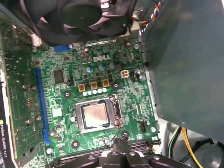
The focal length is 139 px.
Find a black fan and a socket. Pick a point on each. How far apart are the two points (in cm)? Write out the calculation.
Black fan: at (81, 16), depth ≈ 11.8 cm
Socket: at (97, 116), depth ≈ 20.4 cm
Gap in the image plane ≈ 10.5 cm
Depth gap = 20.4 - 11.8 = 8.6 cm
Distance = √(gap in the image plane² + depth gap²) = √(10.5² + 8.6²) = 13.6 cm
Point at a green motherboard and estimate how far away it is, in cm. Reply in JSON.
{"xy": [74, 101], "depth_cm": 21.0}
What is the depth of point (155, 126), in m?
0.212
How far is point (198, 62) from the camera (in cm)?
10.8
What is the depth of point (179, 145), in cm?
22.2
